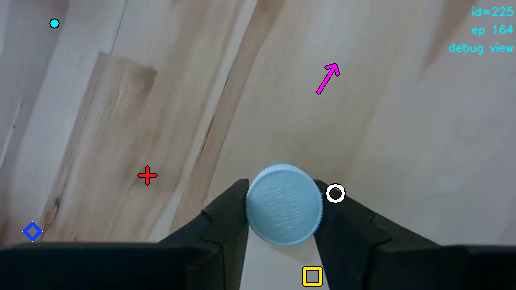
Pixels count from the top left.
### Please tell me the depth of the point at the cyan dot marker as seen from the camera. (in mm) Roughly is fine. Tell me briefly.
Approximately 176mm.

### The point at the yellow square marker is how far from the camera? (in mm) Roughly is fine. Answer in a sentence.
It's 160mm away.

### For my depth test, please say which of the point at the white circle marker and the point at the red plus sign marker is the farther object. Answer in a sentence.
The point at the red plus sign marker is farther.

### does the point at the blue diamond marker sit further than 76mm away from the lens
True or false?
true

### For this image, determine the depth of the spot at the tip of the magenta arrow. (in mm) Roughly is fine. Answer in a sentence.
Its depth is about 156mm.

